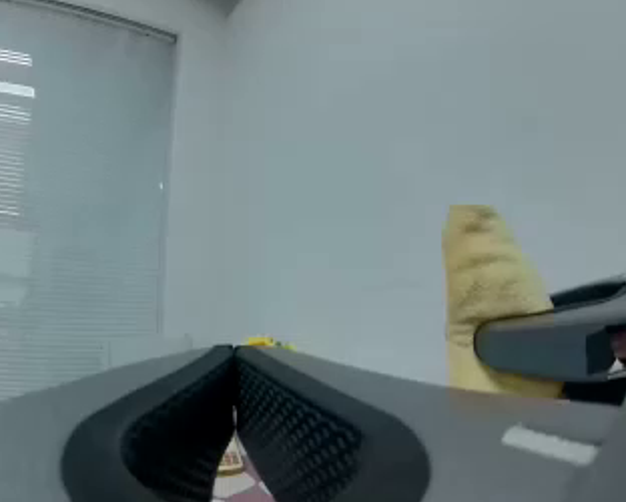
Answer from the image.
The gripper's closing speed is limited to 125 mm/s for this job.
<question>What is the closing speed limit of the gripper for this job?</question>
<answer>The closing speed limit is 125 mm/s.</answer>
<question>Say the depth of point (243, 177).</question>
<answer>Looks like 1190 mm.</answer>
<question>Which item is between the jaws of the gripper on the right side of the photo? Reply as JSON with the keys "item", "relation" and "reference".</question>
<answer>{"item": "yellow fabric-like object", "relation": "held by", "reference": "gripper on the right"}</answer>
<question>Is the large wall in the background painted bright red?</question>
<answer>No, the wall is a pale whitish-grey.</answer>
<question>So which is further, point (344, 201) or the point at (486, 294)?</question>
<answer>Point (344, 201), it's more distant.</answer>
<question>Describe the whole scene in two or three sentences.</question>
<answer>A dark gripper with textured inner pads fills the bottom of the view, in a room with a plain pale wall. On the right, another gripper holds up a soft-looking yellow object. A tall window covered with blinds is on the left.</answer>
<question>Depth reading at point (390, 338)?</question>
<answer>Its depth is about 718 mm.</answer>
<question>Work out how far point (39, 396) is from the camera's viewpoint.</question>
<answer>55 mm or so.</answer>
